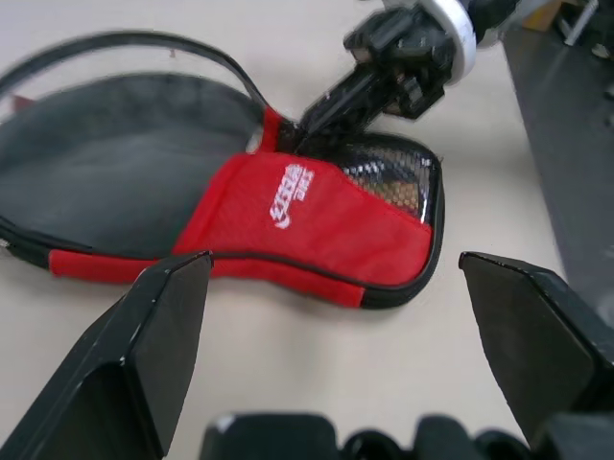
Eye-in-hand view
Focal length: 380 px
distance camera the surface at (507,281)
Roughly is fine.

Approximately 8 centimetres

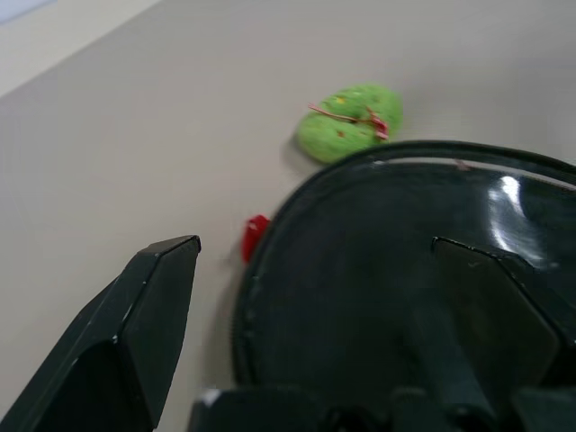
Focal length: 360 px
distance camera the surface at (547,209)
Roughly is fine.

Approximately 16 centimetres

